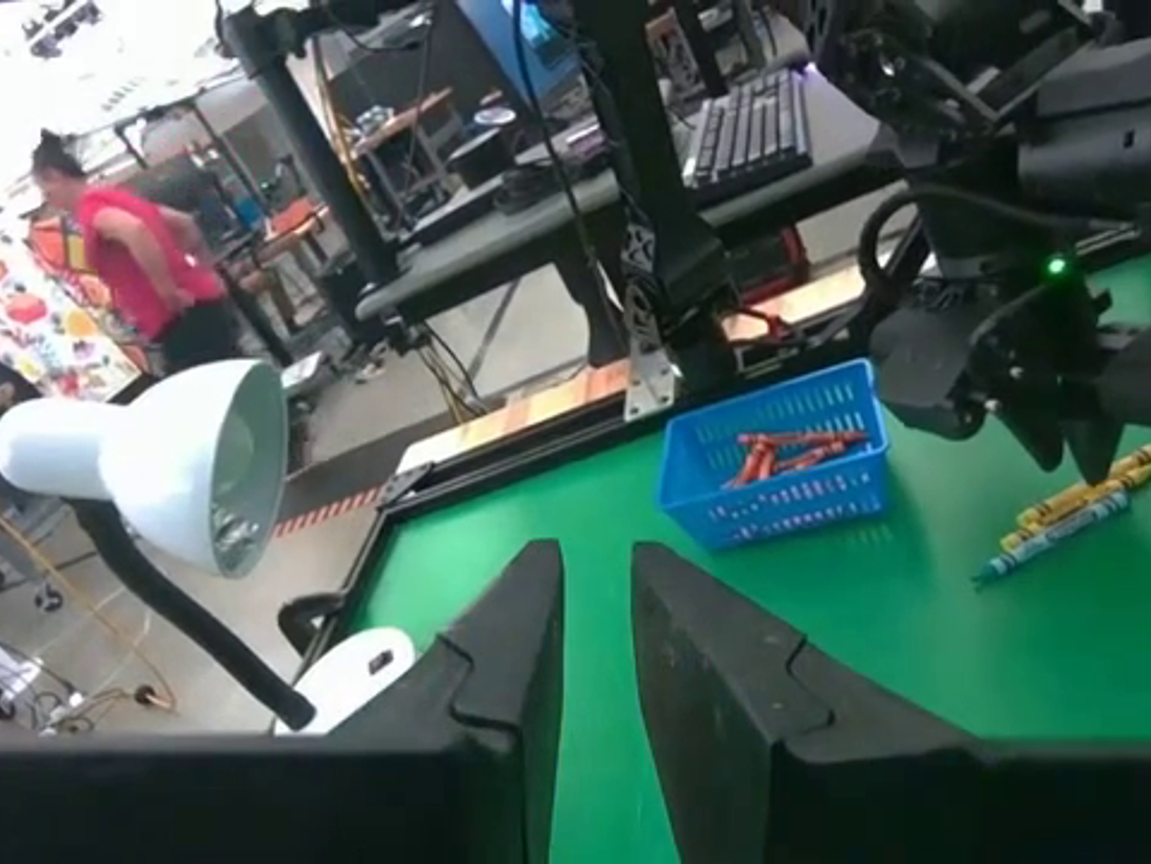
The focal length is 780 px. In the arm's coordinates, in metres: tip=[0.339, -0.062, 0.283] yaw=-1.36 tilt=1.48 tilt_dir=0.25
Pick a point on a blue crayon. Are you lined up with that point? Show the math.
Blue crayon: pixel (1104, 507)
Spot straight below the gripper: below the picture
Error right in the picture ~ 0.203 m
Error up in the picture ~ 0.264 m
Picture right, in the arm's axes = (cos(yaw), sin(yaw)) = (cos(-1.36), sin(-1.36)) = (0.209, -0.978)
Picture up, in the arm's axes = (-sin(yaw), cos(yaw)) = (0.978, 0.209)
Move = error right * picture right + error up * picture up = 0.203 * (0.209, -0.978) + 0.264 * (0.978, 0.209) = (0.301, -0.143) m
New position = tip + move = (0.339, -0.062) + (0.301, -0.143) = (0.640, -0.205) m
Length of the move = sqrt(0.301**2 + (-0.143)**2) = 0.333 m
Lined up (within 0.02 m)? 0.333 >= 0.02, so no
